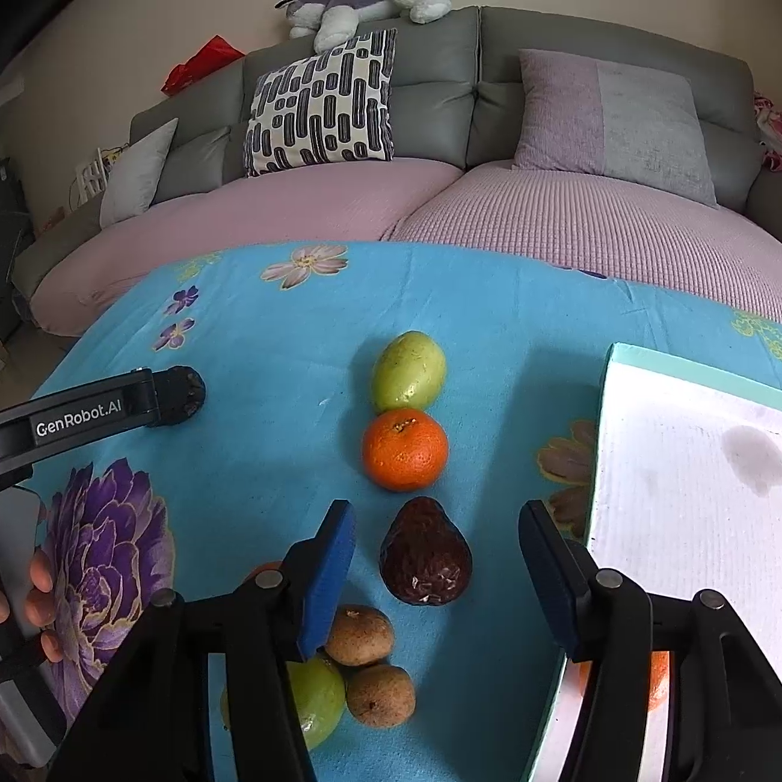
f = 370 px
Input: Any idea how wide the orange @ column 404, row 446 is? I need it in centimeters. Number only.
Output: 3.7
Input: Can you tell how far the orange @ column 404, row 446 is from the camera? I need it in centimeters. Number only.
Output: 15.2
Input: Report the point-to-point distance between the orange @ column 404, row 446 and the green fruit @ column 411, row 367. I need it in centimeters. Number only.
Output: 4.6
